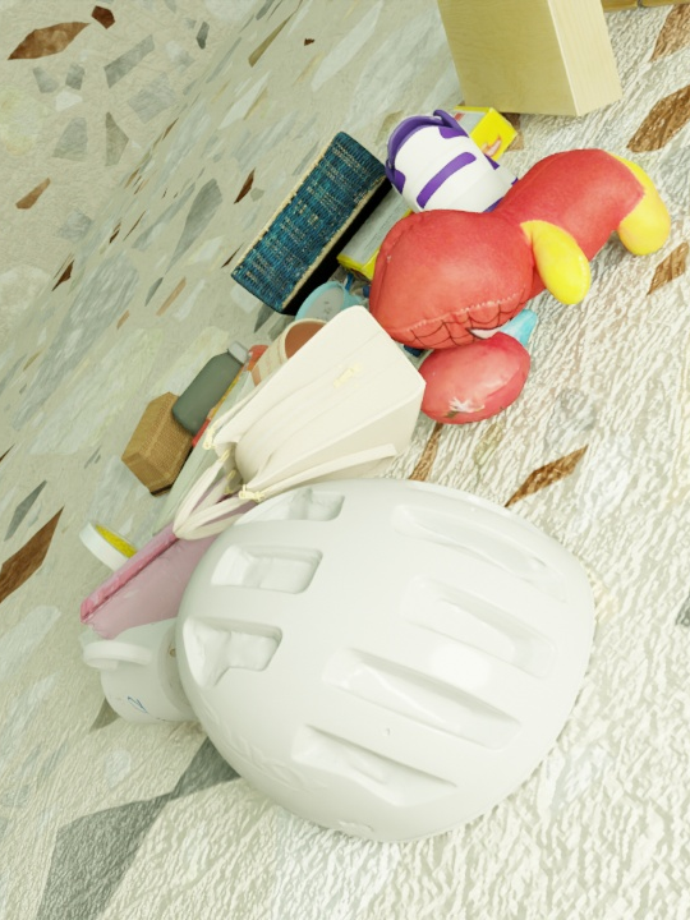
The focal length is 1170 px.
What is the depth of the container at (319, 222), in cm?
125.5
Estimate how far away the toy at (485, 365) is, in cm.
88.0
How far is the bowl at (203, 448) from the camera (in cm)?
108.6
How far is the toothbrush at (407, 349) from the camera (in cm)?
110.5
